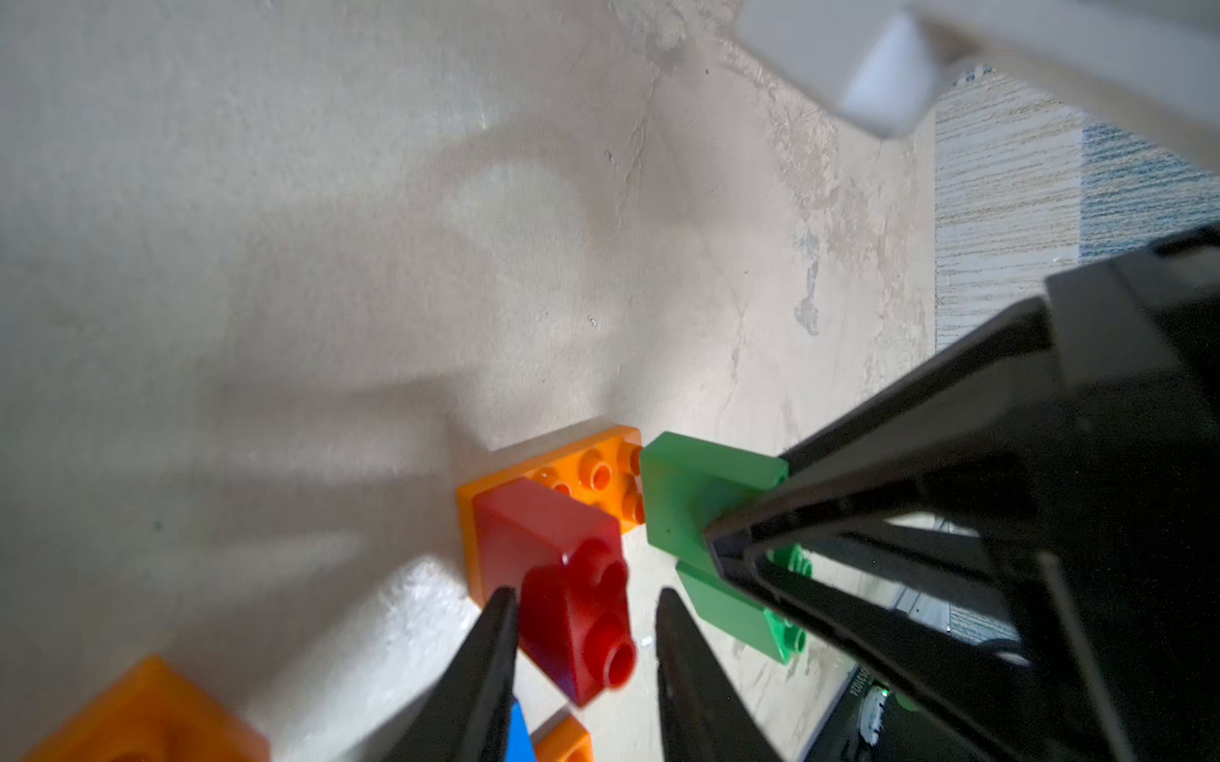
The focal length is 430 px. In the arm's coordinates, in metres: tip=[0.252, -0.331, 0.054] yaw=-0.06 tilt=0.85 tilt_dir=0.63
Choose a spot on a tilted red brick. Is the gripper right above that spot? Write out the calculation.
Tilted red brick: pixel (548, 528)
Spot straight below the gripper: (590, 610)
Offset right in the image: about -0.011 m
Offset up in the image: about 0.019 m
Image right, in the arm's axes = (cos(yaw), sin(yaw)) = (cos(-0.06), sin(-0.06)) = (0.998, -0.060)
Image up, in the arm's axes = (-sin(yaw), cos(yaw)) = (0.060, 0.998)
Move = offset right * image right + offset up * image up = -0.011 * (0.998, -0.060) + 0.019 * (0.060, 0.998) = (-0.010, 0.020) m
Target = tip + move = (0.252, -0.331) + (-0.010, 0.020) = (0.242, -0.311) m
Distance to move = sqrt((-0.010)^2 + 0.020^2) = 0.022 m
Lined up (within 0.02 m)? 0.022 >= 0.02, so no
